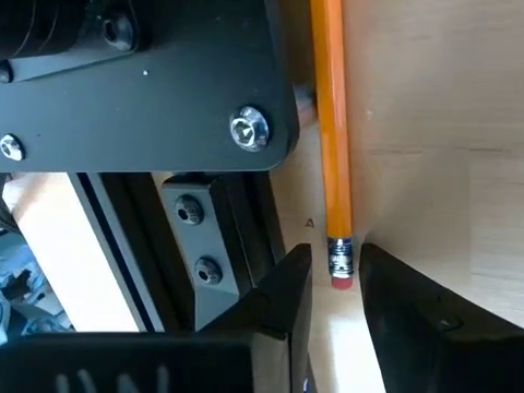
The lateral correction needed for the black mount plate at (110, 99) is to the left.
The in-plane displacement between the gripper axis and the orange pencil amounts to 0 centimetres to the left and 4 centimetres up.
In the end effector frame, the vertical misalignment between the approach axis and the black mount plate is 5 centimetres up.
